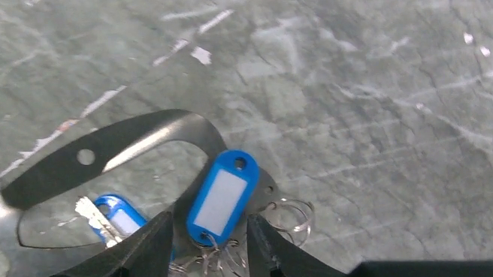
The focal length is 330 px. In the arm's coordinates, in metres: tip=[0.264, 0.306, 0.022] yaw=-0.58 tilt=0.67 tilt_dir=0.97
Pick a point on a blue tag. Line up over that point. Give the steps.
Blue tag: pixel (222, 197)
Spot straight below the gripper: (210, 215)
Gap right in the picture ≈ 0.006 m
Gap up in the picture ≈ 0.009 m
Picture right, in the arm's axes = (cos(yaw), sin(yaw)) = (cos(-0.58), sin(-0.58)) = (0.836, -0.548)
Picture up, in the arm's axes = (-sin(yaw), cos(yaw)) = (0.548, 0.836)
Move = gap right × picture right + gap up × picture up = 0.006 × (0.836, -0.548) + 0.009 × (0.548, 0.836) = (0.010, 0.004) m
Goal = tip + move = (0.264, 0.306) + (0.010, 0.004) = (0.274, 0.310) m
Length of the move = √(0.010² + 0.004²) = 0.011 m
Lined up before moving (within 0.02 m)? 0.011 < 0.02, so yes
